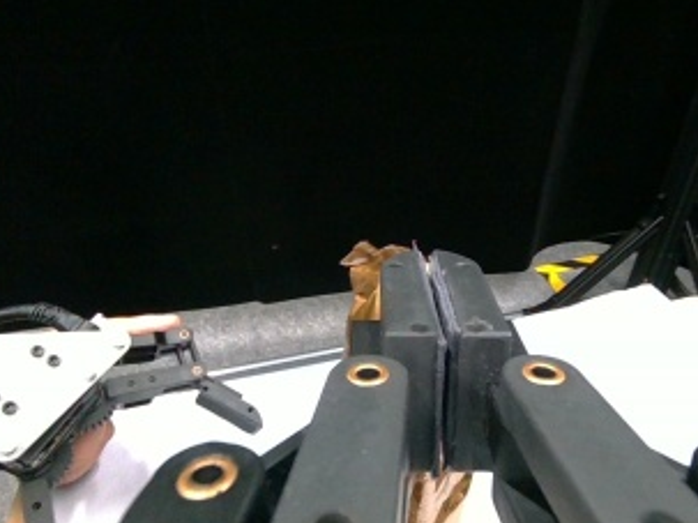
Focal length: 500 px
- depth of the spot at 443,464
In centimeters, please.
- roughly 8.4 cm
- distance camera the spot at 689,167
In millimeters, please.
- roughly 1120 mm
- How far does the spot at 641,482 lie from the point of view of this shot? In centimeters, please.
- roughly 4.9 cm
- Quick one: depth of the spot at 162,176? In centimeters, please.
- roughly 97.6 cm
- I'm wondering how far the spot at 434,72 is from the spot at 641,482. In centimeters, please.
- roughly 101.0 cm
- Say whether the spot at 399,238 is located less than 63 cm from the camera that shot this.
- no
